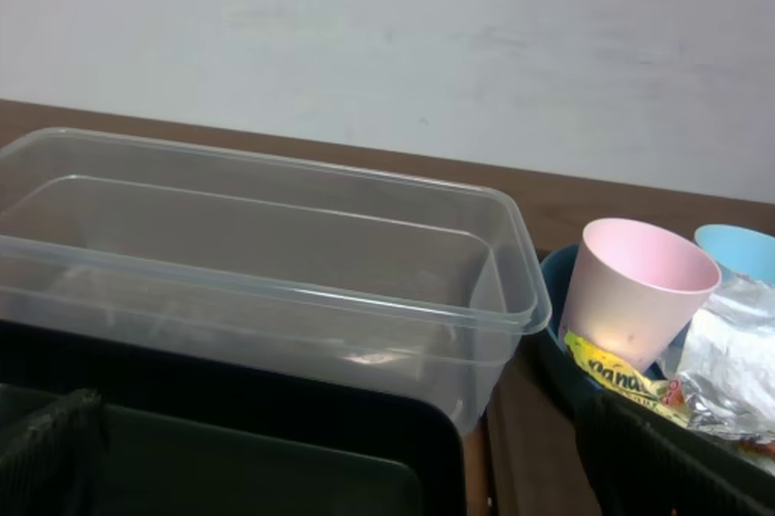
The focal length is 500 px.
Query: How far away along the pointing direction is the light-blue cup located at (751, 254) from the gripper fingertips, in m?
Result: 0.212 metres
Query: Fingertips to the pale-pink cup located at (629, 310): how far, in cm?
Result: 23.4 centimetres
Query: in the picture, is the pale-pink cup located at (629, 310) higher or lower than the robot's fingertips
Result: Higher
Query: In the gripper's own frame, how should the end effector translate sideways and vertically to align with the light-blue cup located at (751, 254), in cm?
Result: Right by 26.2 centimetres and down by 7.5 centimetres
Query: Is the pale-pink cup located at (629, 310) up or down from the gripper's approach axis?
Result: Down
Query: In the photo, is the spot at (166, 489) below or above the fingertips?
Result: Below
